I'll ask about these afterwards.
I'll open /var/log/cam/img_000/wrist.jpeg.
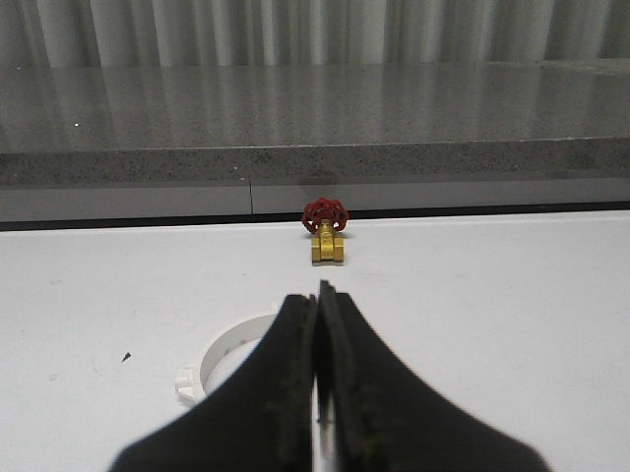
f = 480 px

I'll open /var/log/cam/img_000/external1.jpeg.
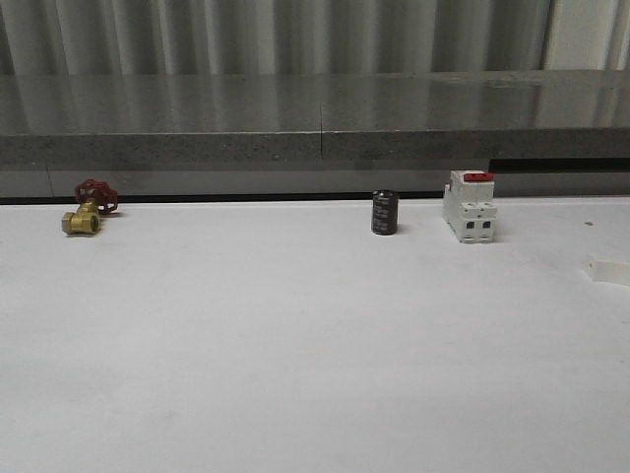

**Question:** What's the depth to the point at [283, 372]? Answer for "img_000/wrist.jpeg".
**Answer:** 8.2 cm

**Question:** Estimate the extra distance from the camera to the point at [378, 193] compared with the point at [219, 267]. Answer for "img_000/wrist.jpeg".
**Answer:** 9.3 cm

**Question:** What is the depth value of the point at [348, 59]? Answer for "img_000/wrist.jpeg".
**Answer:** 106.6 cm

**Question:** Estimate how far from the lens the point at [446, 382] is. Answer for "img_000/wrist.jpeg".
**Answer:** 35.0 cm

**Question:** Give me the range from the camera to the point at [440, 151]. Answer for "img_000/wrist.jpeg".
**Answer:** 56.1 cm

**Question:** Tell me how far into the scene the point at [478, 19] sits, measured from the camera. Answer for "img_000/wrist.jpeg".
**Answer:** 102.1 cm

